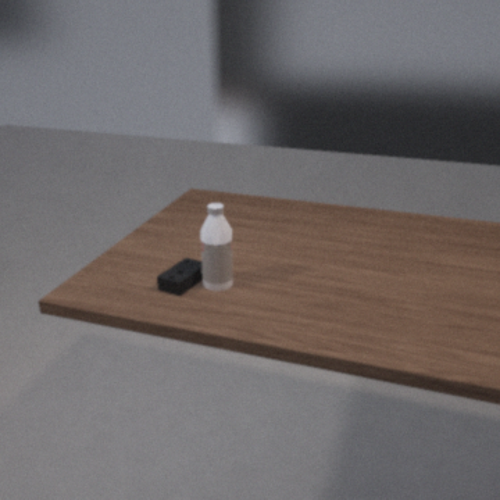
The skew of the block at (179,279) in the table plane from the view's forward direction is 30°.
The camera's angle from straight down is 65°.
